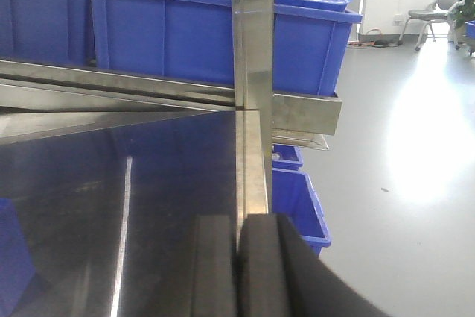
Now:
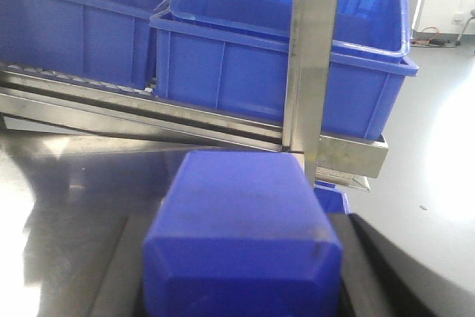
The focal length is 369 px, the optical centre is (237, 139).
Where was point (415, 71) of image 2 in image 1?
[360, 16]
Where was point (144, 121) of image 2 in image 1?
[85, 92]
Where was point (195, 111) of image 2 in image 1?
[140, 79]
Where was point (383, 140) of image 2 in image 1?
[336, 96]
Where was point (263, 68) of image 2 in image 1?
[209, 28]
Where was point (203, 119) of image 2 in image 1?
[150, 87]
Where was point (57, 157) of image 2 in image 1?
out of view
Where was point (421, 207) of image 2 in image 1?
[382, 189]
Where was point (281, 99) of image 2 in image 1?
[231, 60]
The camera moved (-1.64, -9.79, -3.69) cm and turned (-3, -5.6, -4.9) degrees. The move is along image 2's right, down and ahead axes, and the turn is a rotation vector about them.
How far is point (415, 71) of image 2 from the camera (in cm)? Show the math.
Same point in image 1: (360, 16)
Lens distortion: small
With the camera's turn undone = (360, 16) rotated by (3, 5.6, 4.9) degrees = (416, 2)
Disparity in y = 2 - 71 = -69 px
Pixels from centre = 2 - 139 = -137 px
Depth = (focal length · move down - pixels from centre · move ahead) / disparity = (369 · (-9.79) - (-137) · (-3.69)) / (-69) = (-3612.51 - 505.53) / (-69) = -4118.04 / (-69) = 59.7 cm
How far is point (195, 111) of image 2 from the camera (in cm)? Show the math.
Same point in image 1: (140, 79)
Lens distortion: small
With the camera's turn undone = (140, 79) rotated by (3, 5.6, 4.9) degrees = (183, 54)
Disparity in y = 54 - 111 = -57 px
Pixels from centre = 54 - 139 = -85 px
Depth = (focal length · move down - pixels from centre · move ahead) / disparity = (369 · (-9.79) - (-85) · (-3.69)) / (-57) = (-3612.51 - 313.65) / (-57) = -3926.16 / (-57) = 68.9 cm
